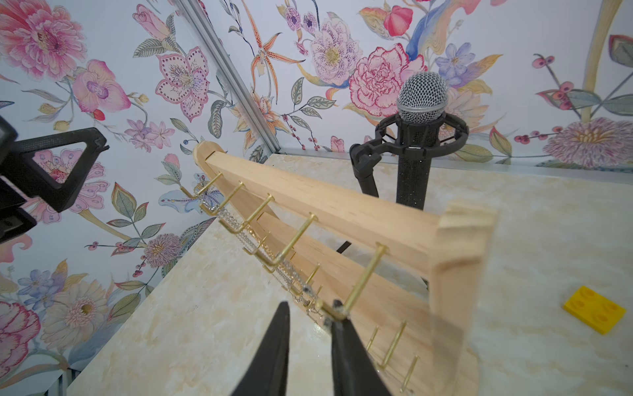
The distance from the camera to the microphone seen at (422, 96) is 22.5 centimeters.
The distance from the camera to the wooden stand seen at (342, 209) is 9.7 centimeters.
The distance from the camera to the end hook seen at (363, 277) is 8.3 centimeters.
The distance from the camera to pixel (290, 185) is 12.6 centimeters.
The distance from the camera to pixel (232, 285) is 46.0 centimeters.
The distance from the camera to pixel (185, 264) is 57.2 centimeters.
